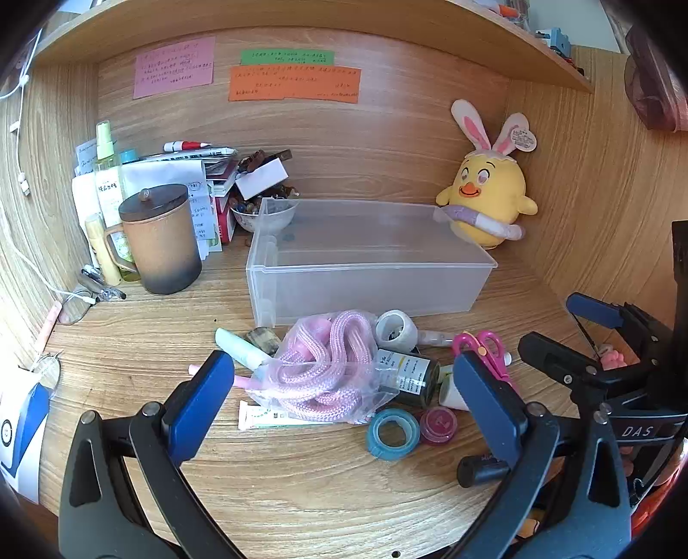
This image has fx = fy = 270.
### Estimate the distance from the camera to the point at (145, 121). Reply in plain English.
11 inches from the camera.

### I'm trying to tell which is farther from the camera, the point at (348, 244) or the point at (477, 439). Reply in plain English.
The more distant is the point at (348, 244).

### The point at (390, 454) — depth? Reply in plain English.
Depth: 6 inches.

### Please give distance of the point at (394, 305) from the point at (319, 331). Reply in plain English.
About 4 inches, straight-line.

